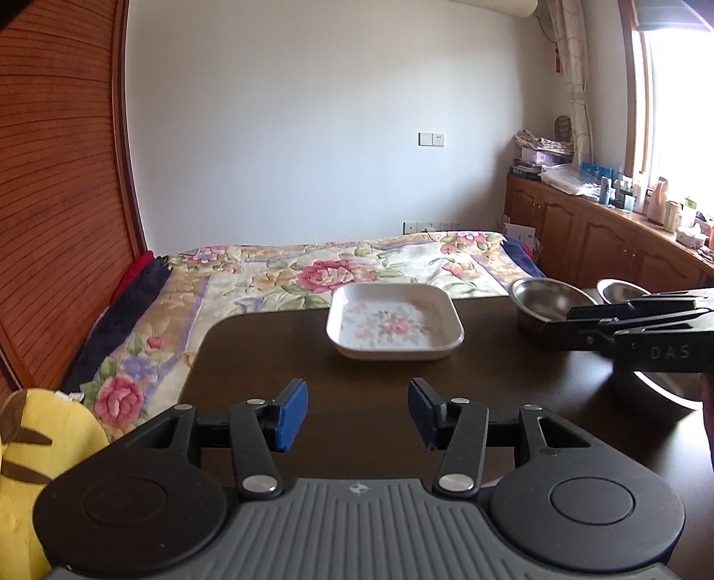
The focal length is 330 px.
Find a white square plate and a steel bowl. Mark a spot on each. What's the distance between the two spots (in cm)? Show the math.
White square plate: at (373, 321), depth ≈ 39.5 cm
Steel bowl: at (541, 300), depth ≈ 40.2 cm
Gap in the image plane ≈ 22.9 cm
Depth gap = 40.2 - 39.5 = 0.7 cm
Straight-line distance = √(gap in the image plane² + depth gap²) = √(22.9² + 0.7²) = 22.9 cm
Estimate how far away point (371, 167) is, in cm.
191.3
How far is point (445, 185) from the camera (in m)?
2.033
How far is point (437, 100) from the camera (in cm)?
174.3
